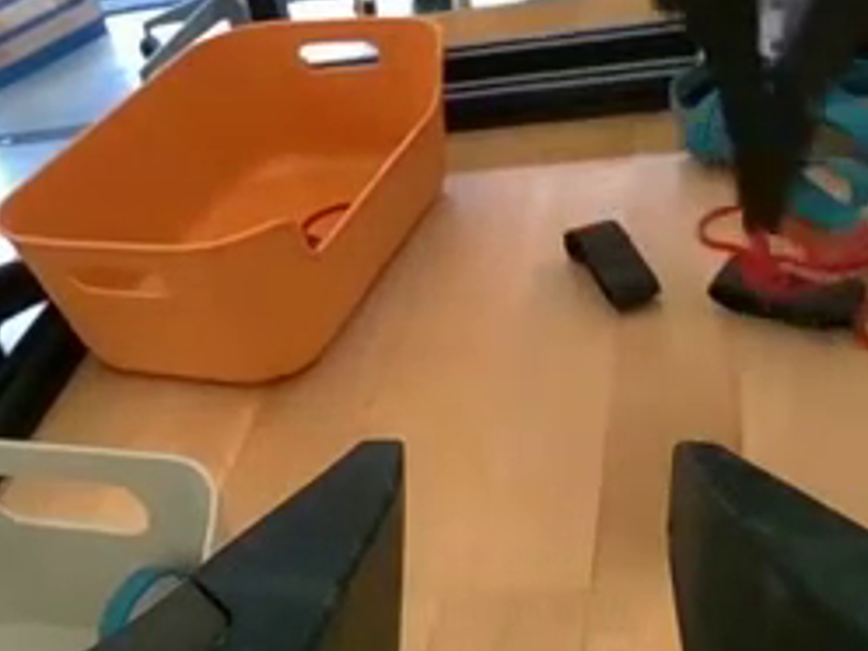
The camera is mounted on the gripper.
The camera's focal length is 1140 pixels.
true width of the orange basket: 8 in
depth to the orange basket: 23 in
